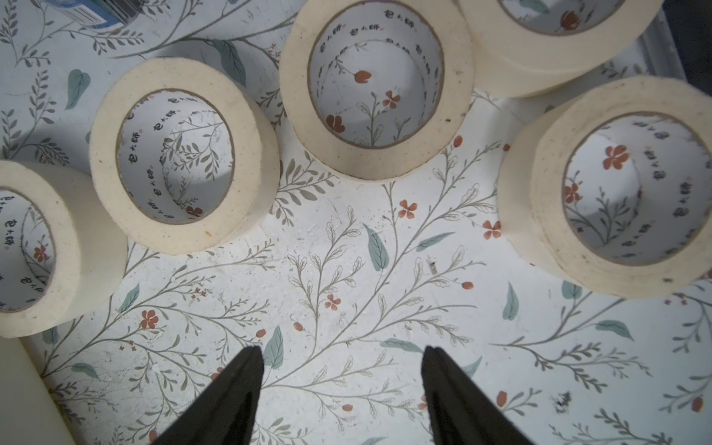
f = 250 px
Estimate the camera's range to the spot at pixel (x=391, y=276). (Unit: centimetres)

Approximately 19.1 centimetres.

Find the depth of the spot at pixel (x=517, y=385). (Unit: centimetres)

It's about 18.8 centimetres away.

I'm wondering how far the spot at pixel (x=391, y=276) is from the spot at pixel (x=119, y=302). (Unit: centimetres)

About 22.6 centimetres, straight-line.

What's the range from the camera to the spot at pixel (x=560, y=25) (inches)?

Roughly 6.9 inches.

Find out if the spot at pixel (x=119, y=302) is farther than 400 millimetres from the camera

no

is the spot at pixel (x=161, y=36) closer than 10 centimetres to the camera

no

